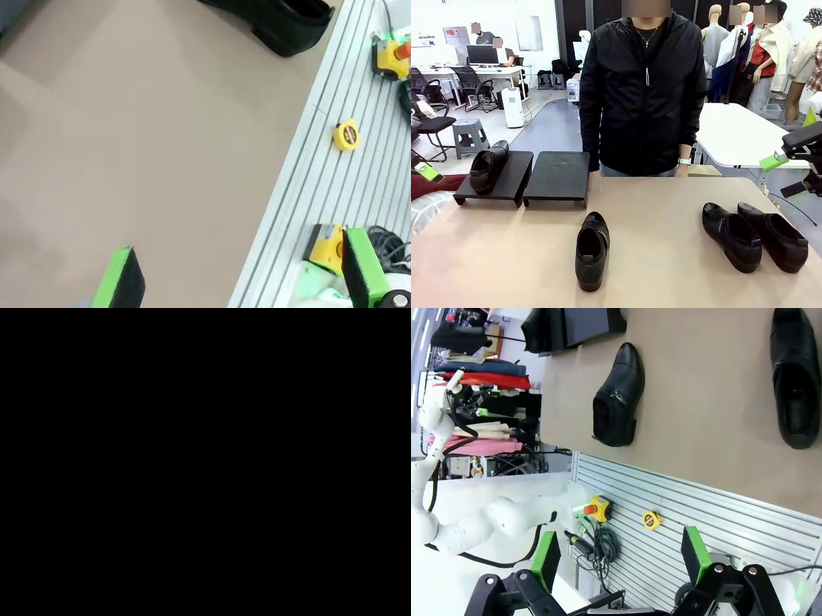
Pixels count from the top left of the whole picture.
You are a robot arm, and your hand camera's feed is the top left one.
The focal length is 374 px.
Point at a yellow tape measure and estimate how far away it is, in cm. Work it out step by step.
Position in the image: (347, 137)
Edge pixels: (346, 119), (346, 151)
Size in the image = 151 − 119 = 32 px
Physical size ≈ 6.5 cm
Distance from the camera = focal length × physical size / size in the image = 374 × 6.5 / 32 = 76.0 cm
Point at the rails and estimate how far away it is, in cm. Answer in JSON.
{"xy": [316, 198], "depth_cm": 68.8}
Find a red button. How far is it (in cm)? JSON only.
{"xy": [409, 49], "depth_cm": 78.3}
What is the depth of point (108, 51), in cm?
40.6
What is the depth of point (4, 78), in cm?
34.0
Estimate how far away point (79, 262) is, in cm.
34.4
